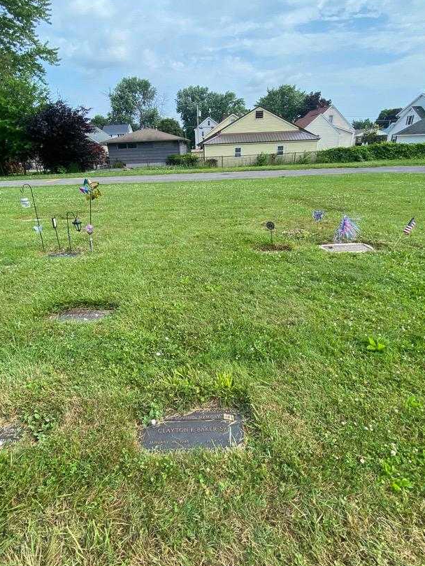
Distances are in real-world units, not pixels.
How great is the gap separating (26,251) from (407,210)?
7541 millimetres

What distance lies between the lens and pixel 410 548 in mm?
1316

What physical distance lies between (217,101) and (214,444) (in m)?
76.5

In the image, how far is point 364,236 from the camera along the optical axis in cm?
551

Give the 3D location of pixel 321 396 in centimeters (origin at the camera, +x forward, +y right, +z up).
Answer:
(206, 64, -68)

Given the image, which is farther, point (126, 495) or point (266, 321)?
point (266, 321)

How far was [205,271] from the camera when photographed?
13.5 ft

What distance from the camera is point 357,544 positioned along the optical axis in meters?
1.32

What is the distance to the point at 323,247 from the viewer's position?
5032 mm

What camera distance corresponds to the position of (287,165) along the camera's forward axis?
2681cm

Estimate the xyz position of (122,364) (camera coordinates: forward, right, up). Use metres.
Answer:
(2.39, -0.64, -0.58)

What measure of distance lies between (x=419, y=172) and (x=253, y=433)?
18627mm

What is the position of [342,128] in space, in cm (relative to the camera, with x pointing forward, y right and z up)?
(4171, 1555, 1847)

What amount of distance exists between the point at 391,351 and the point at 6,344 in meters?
2.88

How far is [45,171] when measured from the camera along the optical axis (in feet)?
84.3

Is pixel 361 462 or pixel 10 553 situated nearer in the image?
pixel 10 553

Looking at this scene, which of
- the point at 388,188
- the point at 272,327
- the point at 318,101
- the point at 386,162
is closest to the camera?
the point at 272,327

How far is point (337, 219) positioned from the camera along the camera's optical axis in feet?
22.6

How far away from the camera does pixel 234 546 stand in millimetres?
1315

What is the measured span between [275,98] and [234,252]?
215 ft

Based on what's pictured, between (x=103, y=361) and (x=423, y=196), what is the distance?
32.9ft

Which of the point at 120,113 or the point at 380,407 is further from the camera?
the point at 120,113

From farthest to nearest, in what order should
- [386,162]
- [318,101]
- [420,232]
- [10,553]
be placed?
1. [318,101]
2. [386,162]
3. [420,232]
4. [10,553]
